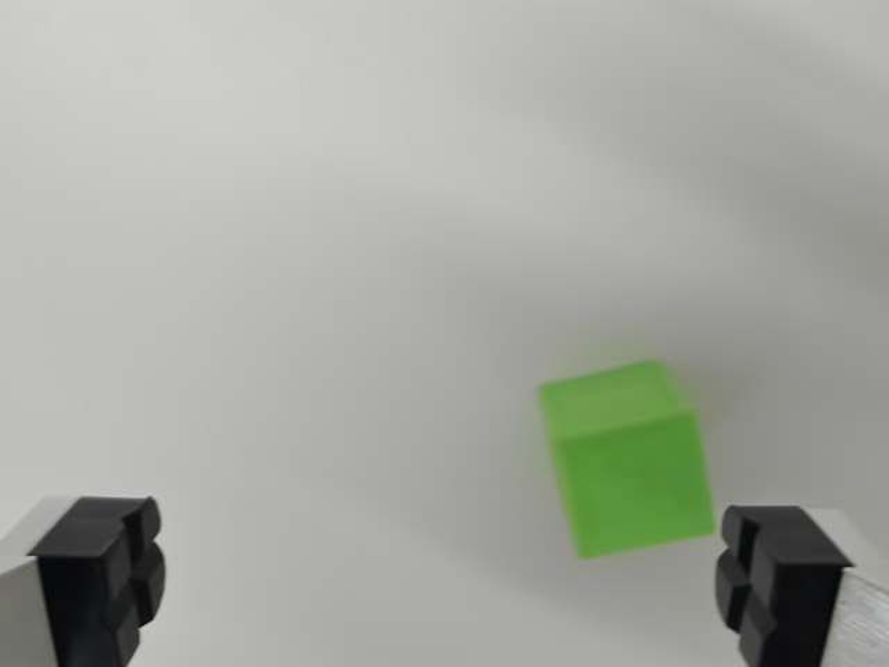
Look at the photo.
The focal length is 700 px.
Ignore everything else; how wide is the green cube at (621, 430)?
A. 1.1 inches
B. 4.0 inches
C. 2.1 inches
C
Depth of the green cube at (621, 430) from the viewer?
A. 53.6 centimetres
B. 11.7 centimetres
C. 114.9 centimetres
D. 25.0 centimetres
D
